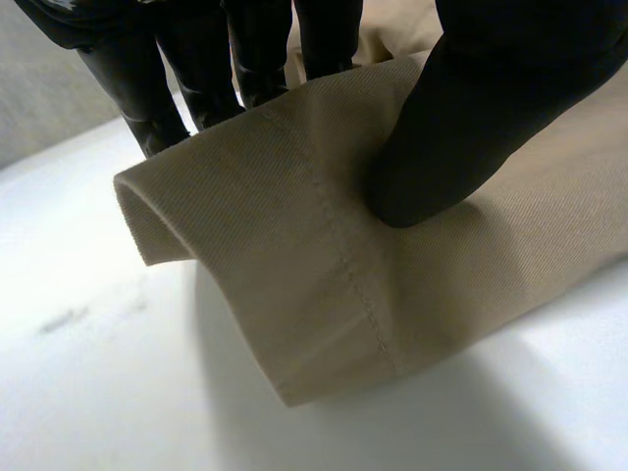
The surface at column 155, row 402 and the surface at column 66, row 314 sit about 3.8 inches from each other.
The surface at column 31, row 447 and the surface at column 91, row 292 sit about 3.4 inches from each other.
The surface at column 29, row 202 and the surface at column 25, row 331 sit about 10.1 inches from each other.
